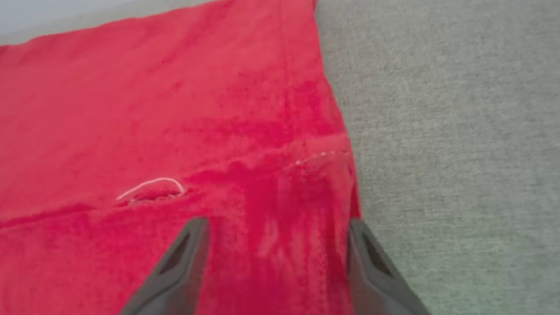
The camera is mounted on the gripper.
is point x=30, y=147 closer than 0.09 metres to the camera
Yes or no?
no
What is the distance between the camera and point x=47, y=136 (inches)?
6.4
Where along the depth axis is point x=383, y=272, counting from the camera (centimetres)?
8.3
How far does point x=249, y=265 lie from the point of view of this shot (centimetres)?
10.7
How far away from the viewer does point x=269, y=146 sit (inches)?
5.1
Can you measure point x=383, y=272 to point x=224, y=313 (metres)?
0.049
